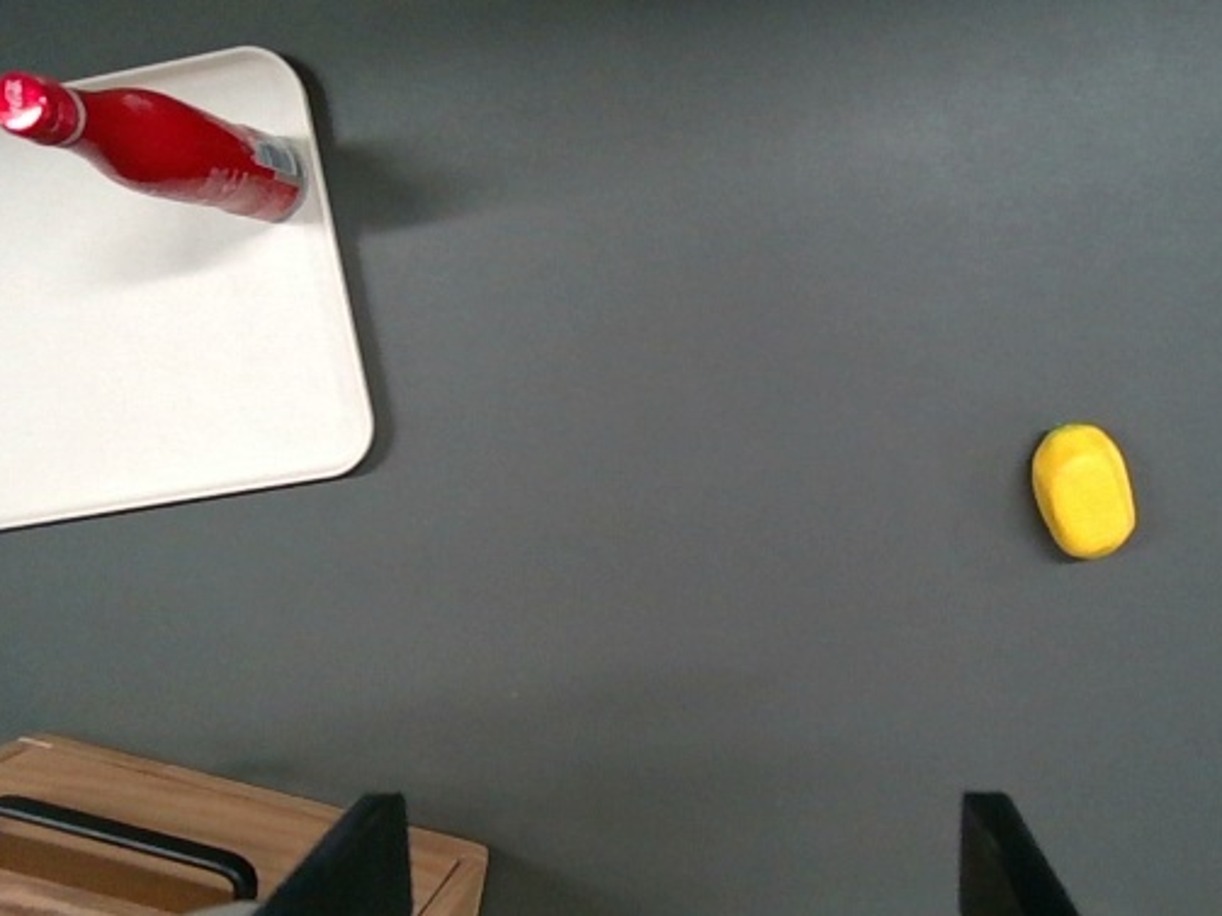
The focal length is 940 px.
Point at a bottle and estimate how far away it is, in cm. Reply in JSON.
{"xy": [151, 142], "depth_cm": 44.1}
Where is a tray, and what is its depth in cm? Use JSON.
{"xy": [151, 353], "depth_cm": 59.6}
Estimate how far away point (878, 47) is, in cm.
54.3
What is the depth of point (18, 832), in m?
0.52
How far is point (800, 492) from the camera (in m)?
0.58
